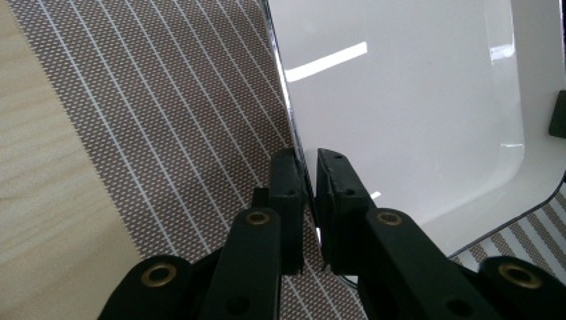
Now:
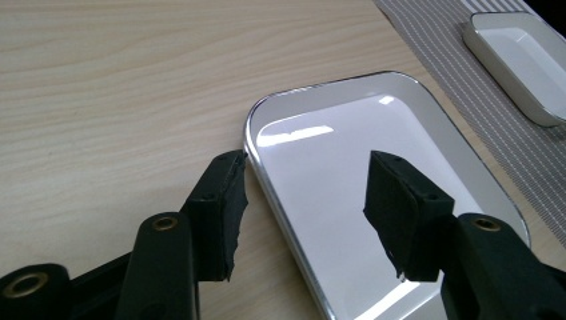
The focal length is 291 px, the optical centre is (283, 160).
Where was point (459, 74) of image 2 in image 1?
[186, 144]
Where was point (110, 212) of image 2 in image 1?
out of view
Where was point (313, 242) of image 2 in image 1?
out of view
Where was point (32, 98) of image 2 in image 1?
out of view
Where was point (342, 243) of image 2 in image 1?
out of view
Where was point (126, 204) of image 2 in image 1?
out of view
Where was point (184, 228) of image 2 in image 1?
on the gripper
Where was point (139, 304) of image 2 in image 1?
on the gripper
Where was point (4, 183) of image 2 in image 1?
out of view
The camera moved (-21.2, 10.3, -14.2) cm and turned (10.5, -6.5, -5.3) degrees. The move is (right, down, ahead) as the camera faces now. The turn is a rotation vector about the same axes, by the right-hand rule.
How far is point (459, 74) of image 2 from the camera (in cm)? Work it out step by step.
In image 1: (186, 144)
Lens distortion: small
With the camera's turn undone = (186, 144) rotated by (-10.5, 6.5, 5.3) degrees = (221, 190)
Shift in x = 221 - 459 = -238 px
Pixels from centre = 221 - 283 = -62 px
Depth = (focal length * move right - pixels from centre * move ahead) / shift = (291 * (-21.2) - (-62) * (-14.2)) / (-238) = (-6169.2 - 880.4) / (-238) = -7049.6 / (-238) = 29.6 cm
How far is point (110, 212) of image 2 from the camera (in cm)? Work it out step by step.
In image 1: out of view, so can't triangulate
Estimated depth ~ 14.6 cm
